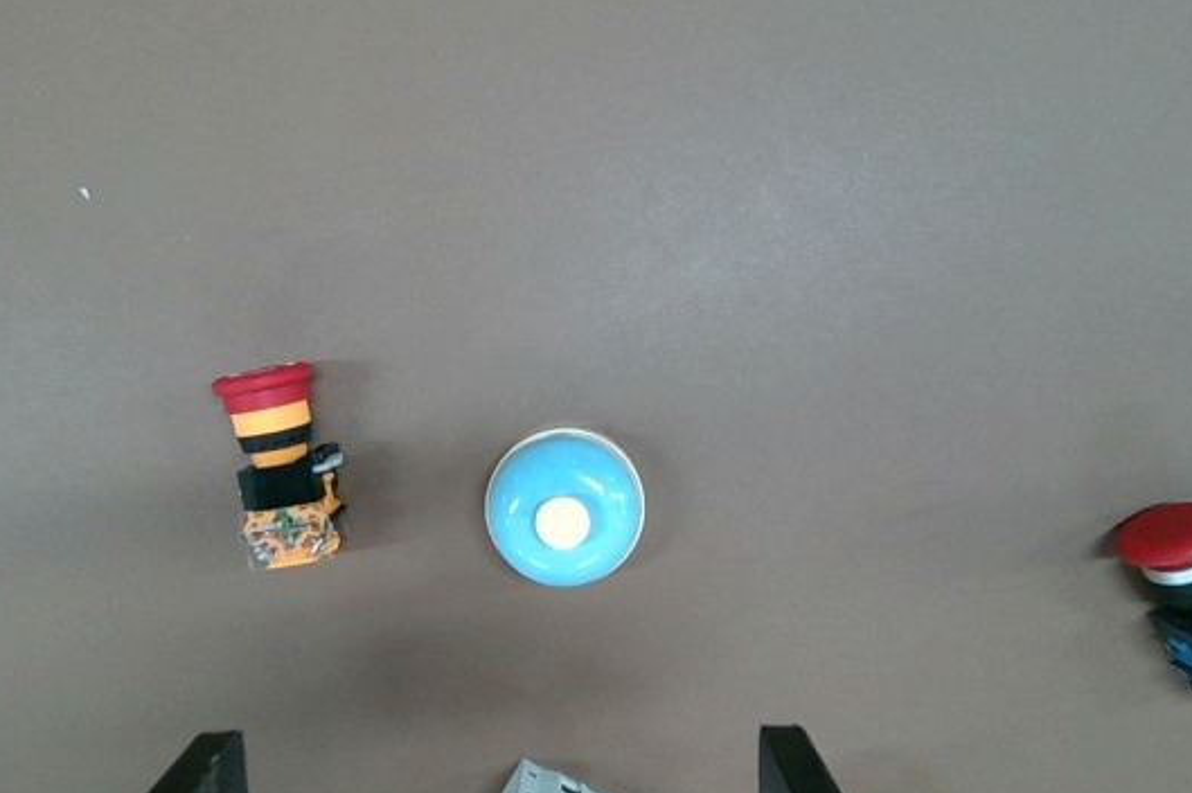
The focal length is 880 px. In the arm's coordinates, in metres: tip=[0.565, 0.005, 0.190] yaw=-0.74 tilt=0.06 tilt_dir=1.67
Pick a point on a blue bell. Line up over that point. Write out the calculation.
Blue bell: at (564, 505)
Where the gripper would land: (546, 556)
Offset right in the image ≈ 0.007 m
Offset up in the image ≈ 0.019 m
Image right, in the arm's axes = (cos(yaw), sin(yaw)) = (cos(-0.74), sin(-0.74)) = (0.738, -0.674)
Image up, in the arm's axes = (-sin(yaw), cos(yaw)) = (0.674, 0.738)
Move = offset right * image right + offset up * image up = 0.007 * (0.738, -0.674) + 0.019 * (0.674, 0.738) = (0.018, 0.009) m
New position = tip + move = (0.565, 0.005) + (0.018, 0.009) = (0.583, 0.014) m
Distance to move = sqrt(0.018^2 + 0.009^2) = 0.02012 m
Lined up already (within 0.02 m)? 0.02012 >= 0.02, so no
